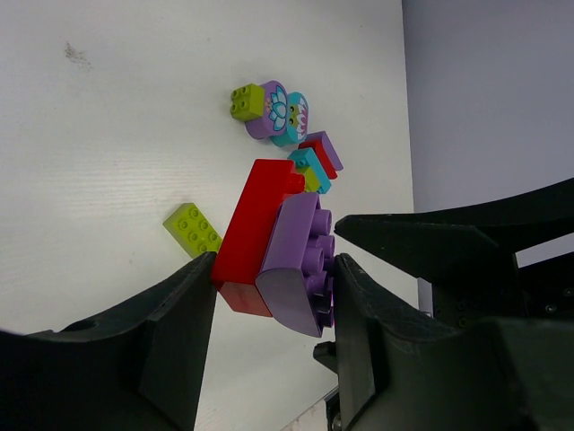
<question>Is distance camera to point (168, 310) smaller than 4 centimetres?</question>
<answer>No.</answer>
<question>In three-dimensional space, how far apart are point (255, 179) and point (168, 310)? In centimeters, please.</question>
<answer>Just about 7.9 centimetres.</answer>
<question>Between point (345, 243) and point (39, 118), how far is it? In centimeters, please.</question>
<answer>It comes to 42.3 centimetres.</answer>
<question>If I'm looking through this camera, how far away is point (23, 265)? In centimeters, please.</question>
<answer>That's 25.7 centimetres.</answer>
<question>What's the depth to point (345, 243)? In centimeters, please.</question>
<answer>Roughly 55.6 centimetres from the viewpoint.</answer>
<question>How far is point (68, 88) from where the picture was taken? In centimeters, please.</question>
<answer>The depth is 27.7 centimetres.</answer>
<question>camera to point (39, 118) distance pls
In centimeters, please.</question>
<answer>Looks like 26.4 centimetres.</answer>
